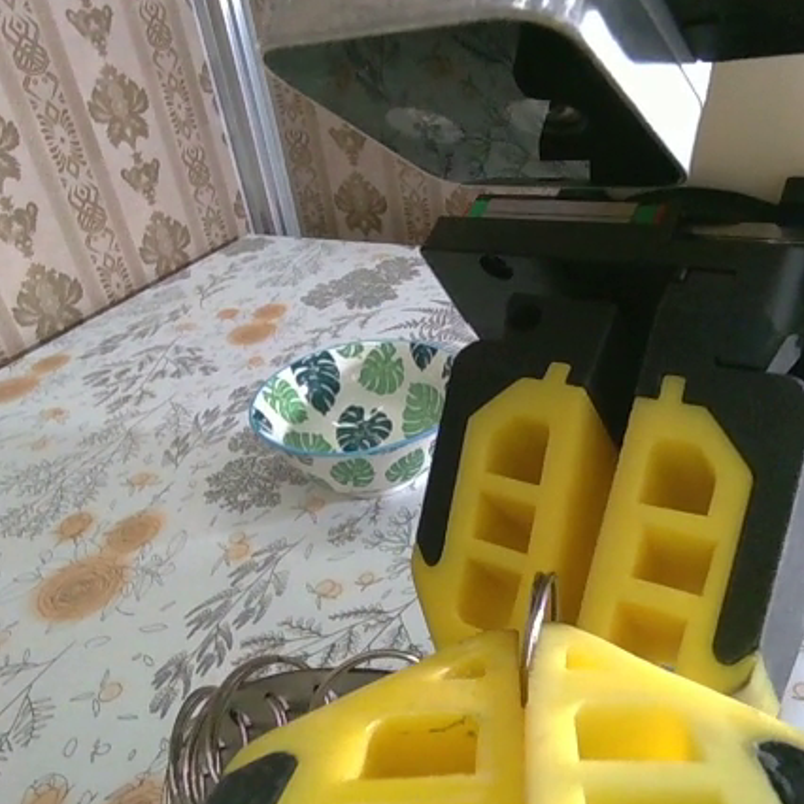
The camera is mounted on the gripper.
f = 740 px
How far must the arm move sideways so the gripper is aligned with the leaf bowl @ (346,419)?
Probably 0.105 meters to the left.
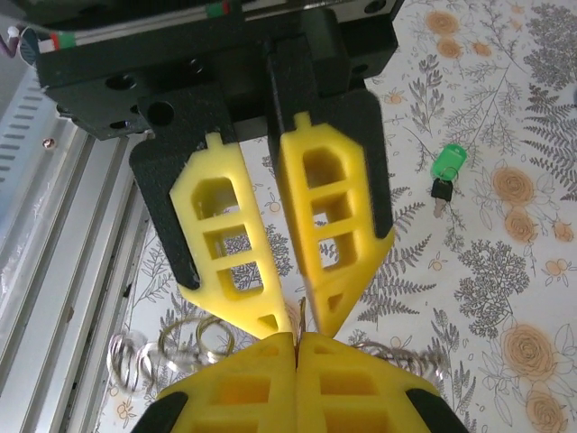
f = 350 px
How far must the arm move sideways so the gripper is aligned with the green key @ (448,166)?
Probably 0.145 meters to the right.
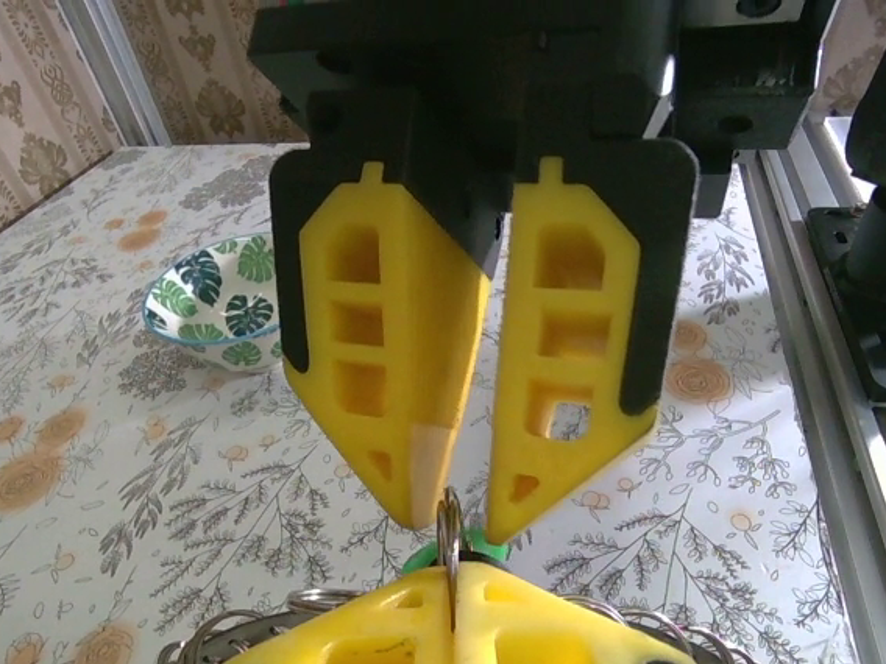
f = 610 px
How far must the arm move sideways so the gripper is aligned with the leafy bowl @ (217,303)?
Probably 0.162 meters to the left.
